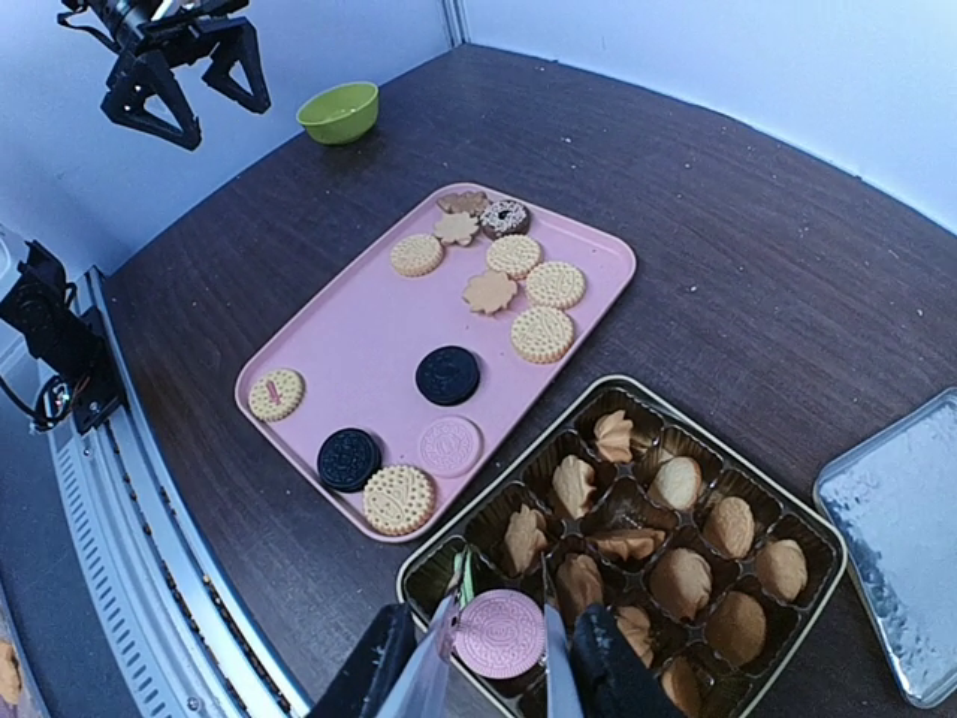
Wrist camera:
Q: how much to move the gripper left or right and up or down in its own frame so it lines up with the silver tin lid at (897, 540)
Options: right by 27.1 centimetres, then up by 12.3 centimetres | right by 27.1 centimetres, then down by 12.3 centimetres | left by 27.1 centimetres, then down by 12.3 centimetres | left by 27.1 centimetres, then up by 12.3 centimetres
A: right by 27.1 centimetres, then down by 12.3 centimetres
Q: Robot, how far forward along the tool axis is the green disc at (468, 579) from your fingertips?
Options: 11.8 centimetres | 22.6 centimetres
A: 11.8 centimetres
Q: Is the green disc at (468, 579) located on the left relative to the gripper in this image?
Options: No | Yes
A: Yes
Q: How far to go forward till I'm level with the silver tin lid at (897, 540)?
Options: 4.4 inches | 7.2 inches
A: 4.4 inches
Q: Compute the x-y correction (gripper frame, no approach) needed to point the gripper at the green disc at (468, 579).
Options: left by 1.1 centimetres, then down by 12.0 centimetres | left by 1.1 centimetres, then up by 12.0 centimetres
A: left by 1.1 centimetres, then down by 12.0 centimetres
